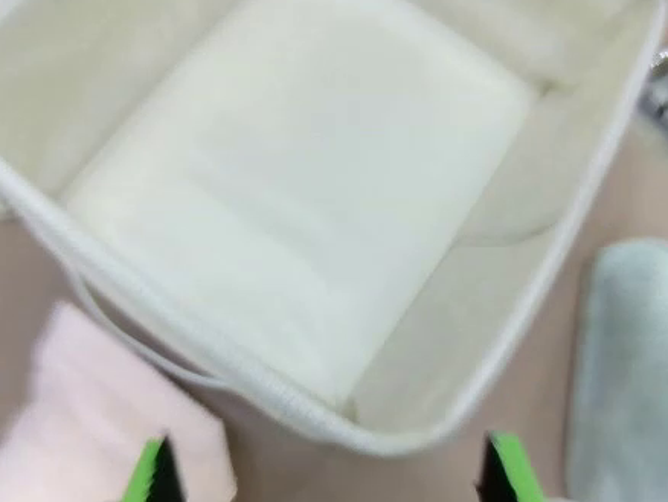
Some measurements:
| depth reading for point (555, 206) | 204 millimetres |
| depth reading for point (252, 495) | 266 millimetres |
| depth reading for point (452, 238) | 317 millimetres |
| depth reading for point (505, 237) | 252 millimetres |
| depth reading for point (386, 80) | 338 millimetres |
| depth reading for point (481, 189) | 330 millimetres |
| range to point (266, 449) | 274 millimetres |
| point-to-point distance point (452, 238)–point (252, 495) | 181 millimetres |
